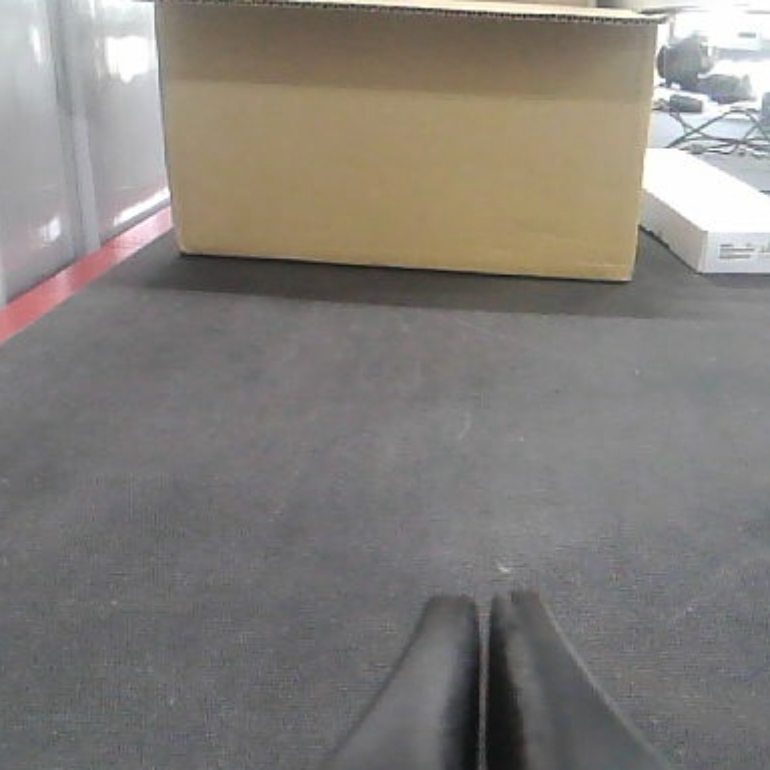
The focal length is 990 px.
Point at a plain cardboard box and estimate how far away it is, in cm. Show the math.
Location: (404, 137)
Opposite edges: (164, 119), (642, 146)
Apparent size = sqrt((642 - 164)^2 + (146 - 119)^2) = 479 px
Physical size ≈ 44.7 cm
Distance from the camera = focal length * physical size / apparent size = 990 * 44.7 / 479 = 92.4 cm
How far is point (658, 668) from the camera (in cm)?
40.6
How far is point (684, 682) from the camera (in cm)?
39.8
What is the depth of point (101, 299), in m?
0.849
